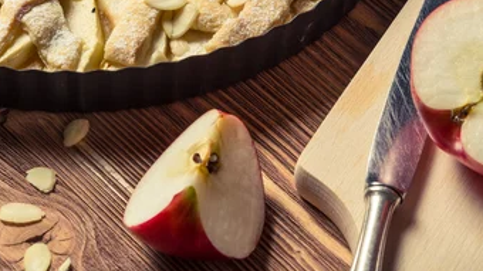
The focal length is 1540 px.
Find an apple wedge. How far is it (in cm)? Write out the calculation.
Position in the image: (202, 193)
Opposite edges: (166, 253), (242, 122)
Apparent size = √((242 - 166)² + (253 - 122)²) = 151 px
True size ≈ 5.8 cm
Distance = focal length · true size / apparent size = 1540 · 5.8 / 151 = 59.2 cm
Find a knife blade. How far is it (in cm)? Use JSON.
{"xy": [401, 107], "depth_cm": 61.2}
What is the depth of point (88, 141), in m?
0.628
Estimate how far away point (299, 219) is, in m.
0.615
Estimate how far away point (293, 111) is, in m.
0.644
